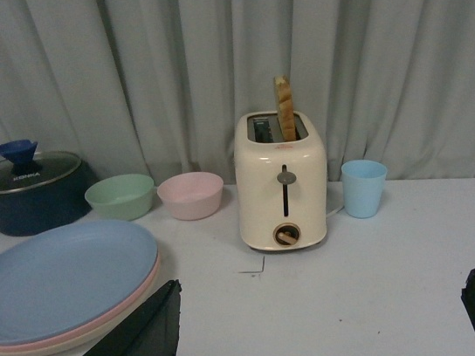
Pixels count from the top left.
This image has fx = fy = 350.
Tell me the sideways distance I'd have to cover to line up with the toaster at (281, 193). Report lengths in inches. Answer in JSON. Positive means right.

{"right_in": -0.3}

Tool tip moves 7 in along its heading. Still short of the toaster at (281, 193) afterwards? Answer in JSON.

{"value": true}

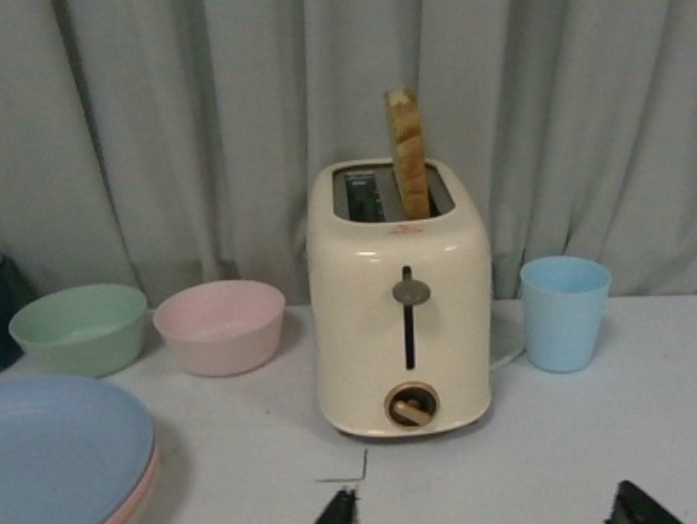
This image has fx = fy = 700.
Tell me the sideways distance I'd have to cover to line up with the toaster at (402, 328). Report lengths in inches. Answer in JSON. Positive means right.

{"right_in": -0.2}

Tool tip moves 6.4 in along its heading. Still short of the toaster at (402, 328) afterwards? Answer in JSON.

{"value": true}

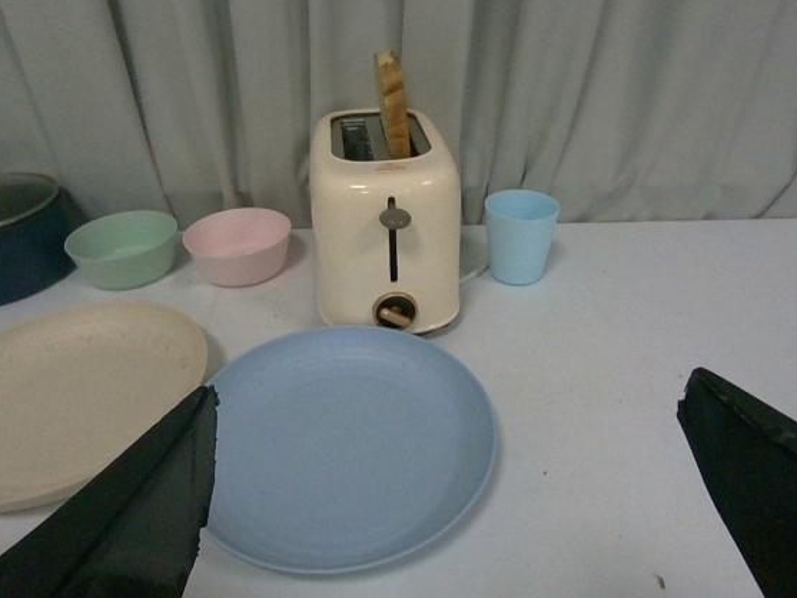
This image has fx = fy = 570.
Tell me the sideways distance I'd have to cover to line up with the blue plate at (352, 445). Report lengths in inches. Answer in JSON. Count right as positive.

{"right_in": -1.1}

Tool tip moves 4 in along its heading. Still short of the blue plate at (352, 445) afterwards? Answer in JSON.

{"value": true}

